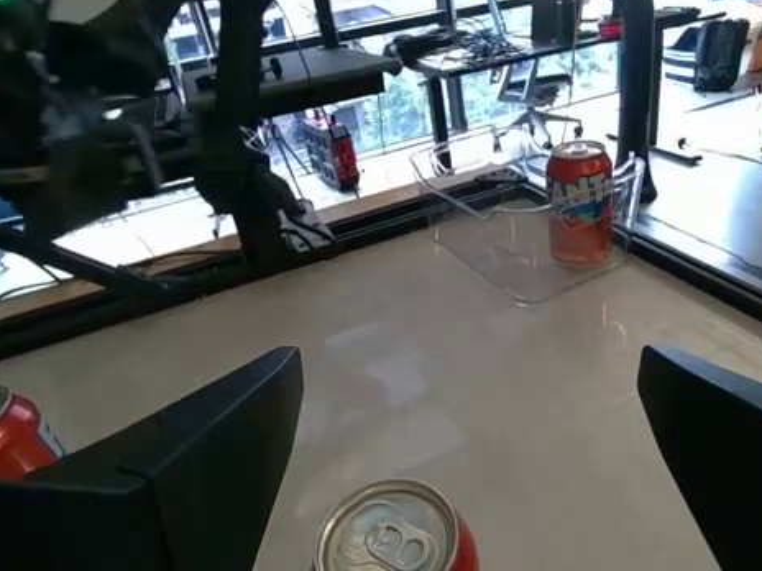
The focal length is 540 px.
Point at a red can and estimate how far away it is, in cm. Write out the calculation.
Location: (578, 171)
Edges: (577, 141), (583, 264)
Span in pixels = sqrt((583 - 577)^2 + (264 - 141)^2) = 123 px
Actual span ≈ 12.5 cm
Depth = focal length * actual span / span in pixels = 540 * 12.5 / 123 = 54.9 cm
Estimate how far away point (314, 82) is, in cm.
117.3
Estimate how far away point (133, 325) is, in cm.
61.9
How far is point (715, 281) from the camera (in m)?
0.50
